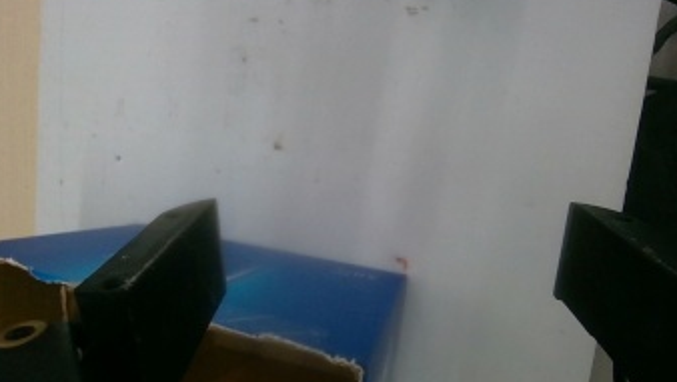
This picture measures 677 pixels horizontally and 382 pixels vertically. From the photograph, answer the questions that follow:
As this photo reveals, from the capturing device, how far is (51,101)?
411mm

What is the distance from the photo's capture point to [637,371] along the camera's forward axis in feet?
0.246

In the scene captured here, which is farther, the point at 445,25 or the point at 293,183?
the point at 293,183

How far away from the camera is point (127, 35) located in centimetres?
38.7

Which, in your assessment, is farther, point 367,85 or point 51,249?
point 367,85

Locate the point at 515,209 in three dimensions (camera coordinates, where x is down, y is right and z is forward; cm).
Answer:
(1.3, 12.9, 31.2)

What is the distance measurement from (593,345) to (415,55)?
0.811 feet

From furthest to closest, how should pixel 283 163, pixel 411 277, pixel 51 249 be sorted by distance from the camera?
pixel 283 163, pixel 411 277, pixel 51 249

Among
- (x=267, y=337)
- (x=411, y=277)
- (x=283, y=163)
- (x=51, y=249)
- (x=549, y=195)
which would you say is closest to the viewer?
(x=267, y=337)

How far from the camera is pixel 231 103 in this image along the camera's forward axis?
365 mm

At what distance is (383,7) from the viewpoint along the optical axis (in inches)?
12.99

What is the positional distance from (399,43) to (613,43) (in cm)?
14.5

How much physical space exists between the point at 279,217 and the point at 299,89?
0.342ft

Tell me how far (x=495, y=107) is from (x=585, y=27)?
7.8cm

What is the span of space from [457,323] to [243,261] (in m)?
0.167

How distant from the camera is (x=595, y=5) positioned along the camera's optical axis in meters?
0.295

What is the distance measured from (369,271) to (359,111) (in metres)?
0.123

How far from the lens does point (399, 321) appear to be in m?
0.327

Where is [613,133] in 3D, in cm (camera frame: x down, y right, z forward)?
(-4.0, 18.9, 29.5)

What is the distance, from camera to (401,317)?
33.1 cm

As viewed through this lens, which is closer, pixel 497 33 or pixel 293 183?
pixel 497 33

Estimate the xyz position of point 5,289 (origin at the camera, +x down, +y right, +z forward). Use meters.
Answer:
(0.064, -0.216, 0.281)

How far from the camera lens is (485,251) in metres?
0.318
